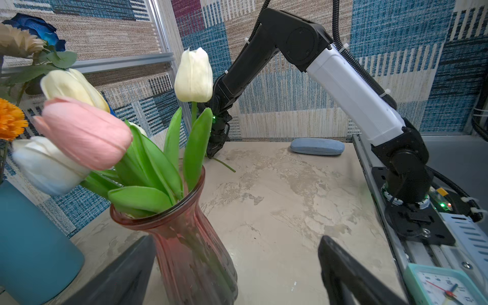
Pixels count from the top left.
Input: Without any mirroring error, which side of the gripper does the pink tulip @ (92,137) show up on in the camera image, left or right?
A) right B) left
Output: B
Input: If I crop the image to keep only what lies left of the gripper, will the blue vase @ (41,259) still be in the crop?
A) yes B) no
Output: A
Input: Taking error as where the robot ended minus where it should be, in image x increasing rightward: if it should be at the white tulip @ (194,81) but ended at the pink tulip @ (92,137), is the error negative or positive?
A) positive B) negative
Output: B
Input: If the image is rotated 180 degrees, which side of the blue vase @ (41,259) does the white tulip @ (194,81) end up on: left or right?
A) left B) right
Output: A
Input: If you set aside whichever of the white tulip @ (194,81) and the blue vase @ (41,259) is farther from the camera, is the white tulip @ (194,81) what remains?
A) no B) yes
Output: B
